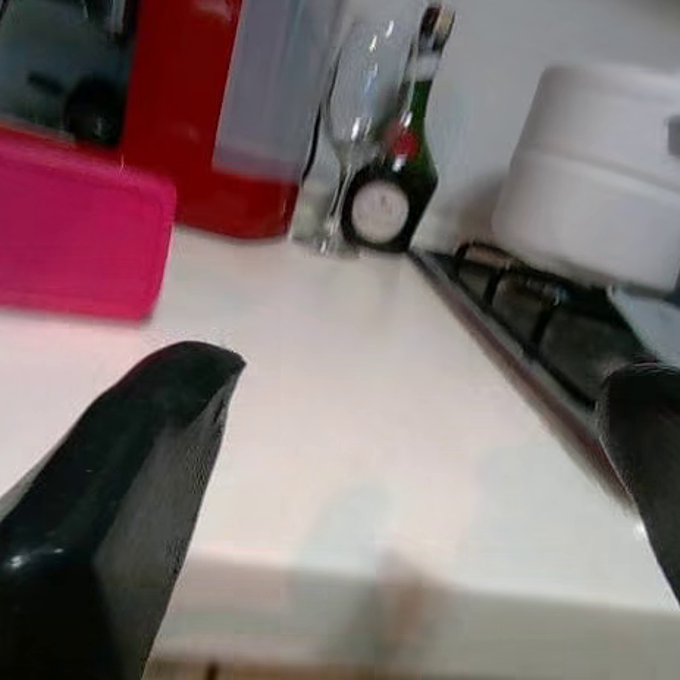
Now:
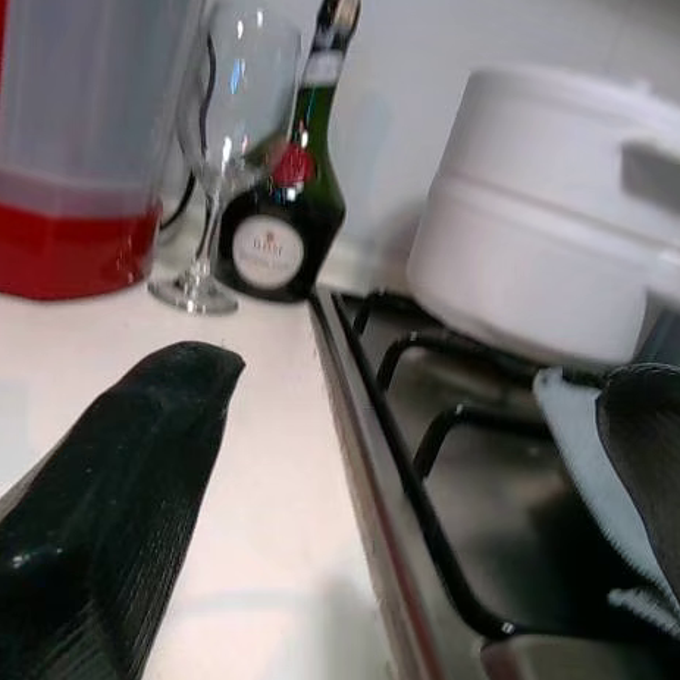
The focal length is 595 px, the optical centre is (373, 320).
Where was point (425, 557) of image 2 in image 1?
[551, 378]
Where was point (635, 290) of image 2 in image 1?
[678, 229]
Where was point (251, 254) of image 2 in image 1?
[368, 214]
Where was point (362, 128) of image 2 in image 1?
[443, 115]
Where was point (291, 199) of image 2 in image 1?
[397, 170]
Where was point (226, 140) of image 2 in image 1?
[356, 122]
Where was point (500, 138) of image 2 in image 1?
[572, 117]
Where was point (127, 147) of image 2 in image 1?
[296, 127]
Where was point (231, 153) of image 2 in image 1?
[358, 132]
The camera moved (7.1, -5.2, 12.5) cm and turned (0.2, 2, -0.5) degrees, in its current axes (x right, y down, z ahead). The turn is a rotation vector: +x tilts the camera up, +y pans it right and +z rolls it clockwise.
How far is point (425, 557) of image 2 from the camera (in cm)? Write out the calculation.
Match in image 1: (551, 378)
Lens distortion: small
Without the rotation = (551, 378) rotated by (-0.2, -2, 0.5) degrees = (528, 381)
Shift in y = 381 - 557 = -176 px
Pixels from centre = 381 - 320 = 61 px
Depth = (focal length × move down - pixels from centre × move ahead) / shift = (595 × (-5.2) - 61 × 12.5) / (-176) = (-3094 - 762.5) / (-176) = -3856.5 / (-176) = 21.9 cm
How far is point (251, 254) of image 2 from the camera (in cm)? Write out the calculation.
Match in image 1: (368, 214)
Lens distortion: small
Without the rotation = (368, 214) rotated by (-0.2, -2, 0.5) degrees = (348, 216)
Shift in x = 348 - 251 = 97 px
Pixels from centre = 348 - 373 = -25 px
Depth = (focal length × move right - pixels from centre × move ahead) / shift = (595 × 7.1 - (-25) × 12.5) / 97 = (4224.5 - (-312.5)) / 97 = 4537 / 97 = 46.8 cm
